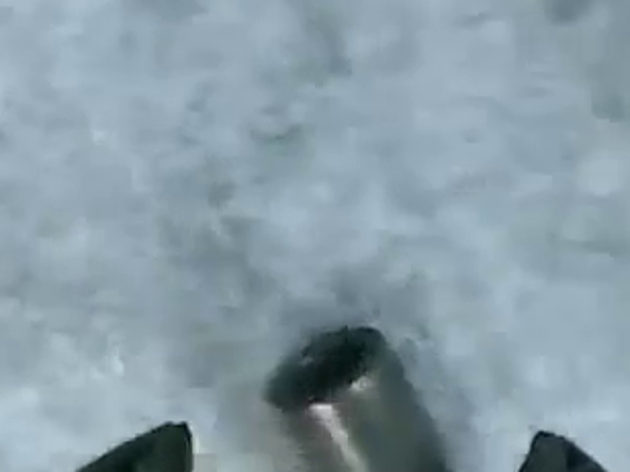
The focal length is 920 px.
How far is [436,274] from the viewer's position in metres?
0.128

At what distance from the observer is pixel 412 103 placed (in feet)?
0.389

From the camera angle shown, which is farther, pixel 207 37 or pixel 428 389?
pixel 428 389

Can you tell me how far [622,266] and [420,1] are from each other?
0.047m

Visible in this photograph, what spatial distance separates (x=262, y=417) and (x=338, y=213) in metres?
0.035

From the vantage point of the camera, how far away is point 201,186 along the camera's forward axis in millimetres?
122

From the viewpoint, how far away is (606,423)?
0.139 metres

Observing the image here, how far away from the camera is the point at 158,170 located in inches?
4.75

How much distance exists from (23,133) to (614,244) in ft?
0.262

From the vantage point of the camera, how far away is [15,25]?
112 mm

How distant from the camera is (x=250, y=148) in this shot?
4.72 inches

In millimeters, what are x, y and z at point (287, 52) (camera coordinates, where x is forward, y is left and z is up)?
(115, 3, 23)

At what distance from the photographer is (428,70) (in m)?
0.117

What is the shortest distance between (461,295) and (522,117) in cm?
2.6

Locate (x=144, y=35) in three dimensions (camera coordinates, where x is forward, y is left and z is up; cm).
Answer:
(11.3, 2.1, 2.5)

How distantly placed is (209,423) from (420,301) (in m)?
0.037

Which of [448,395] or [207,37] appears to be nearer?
[207,37]

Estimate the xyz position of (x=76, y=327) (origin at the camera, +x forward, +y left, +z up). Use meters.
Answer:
(0.130, 0.034, -0.013)

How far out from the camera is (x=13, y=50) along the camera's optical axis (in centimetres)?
11.3
